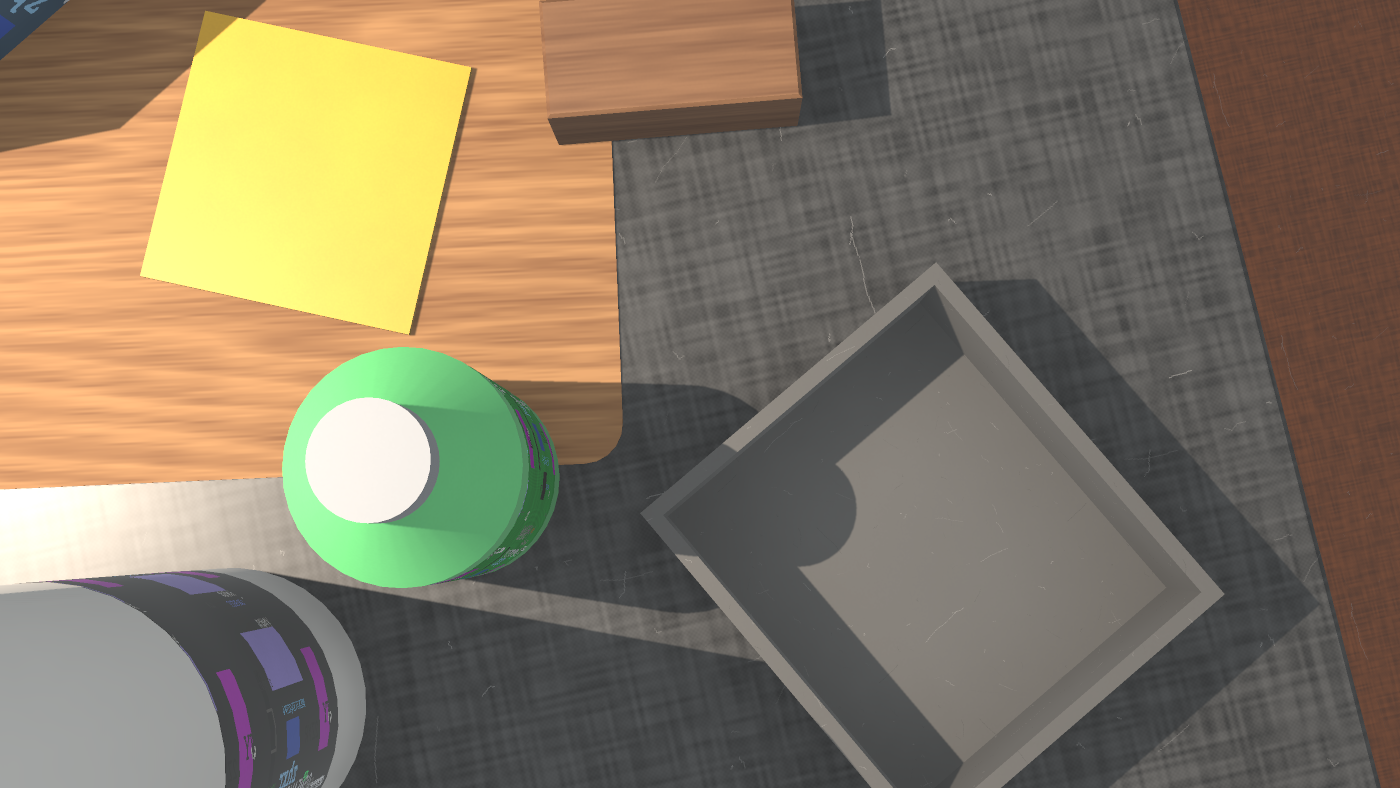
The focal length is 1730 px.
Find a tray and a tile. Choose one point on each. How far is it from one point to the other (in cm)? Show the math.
Tray: pixel (931, 549), depth ≈ 54.9 cm
Tile: pixel (307, 172), depth ≈ 56.1 cm
Difference in the image plane ≈ 23.5 cm
Depth difference = 56.1 - 54.9 = 1.2 cm
Straight-line distance = √(difference in the image plane² + depth difference²) = √(23.5² + 1.2²) = 23.5 cm
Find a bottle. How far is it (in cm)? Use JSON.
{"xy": [417, 470], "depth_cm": 41.1}
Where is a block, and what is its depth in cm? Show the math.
Position in the image: (668, 67)
Edges: (544, 73), (798, 54)
Size in pixels = √((798 - 544)² + (73 - 54)²) = 255 px
Physical size ≈ 7.8 cm
Depth = focal length · physical size / size in pixels = 1730 · 7.8 / 255 = 52.9 cm
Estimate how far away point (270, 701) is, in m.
0.442
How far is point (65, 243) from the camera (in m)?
0.563
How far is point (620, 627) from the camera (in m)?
0.552
